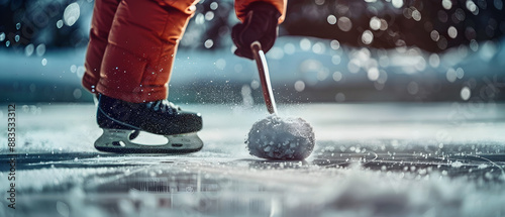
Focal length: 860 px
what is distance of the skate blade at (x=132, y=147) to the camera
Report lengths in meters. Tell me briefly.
The skate blade at (x=132, y=147) appears at a camera distance of 2.348 m.
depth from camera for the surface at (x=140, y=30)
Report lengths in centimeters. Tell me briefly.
The distance from the camera to the surface at (x=140, y=30) is 229.4 cm.
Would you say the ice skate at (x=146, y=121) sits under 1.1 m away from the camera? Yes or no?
no
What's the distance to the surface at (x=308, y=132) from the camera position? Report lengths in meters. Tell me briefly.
The z-distance from the camera to the surface at (x=308, y=132) is 2.180 m.
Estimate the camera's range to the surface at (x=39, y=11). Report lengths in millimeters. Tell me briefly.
From the viewpoint of this photo, the surface at (x=39, y=11) is 2829 mm away.
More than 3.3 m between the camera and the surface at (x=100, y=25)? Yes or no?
no
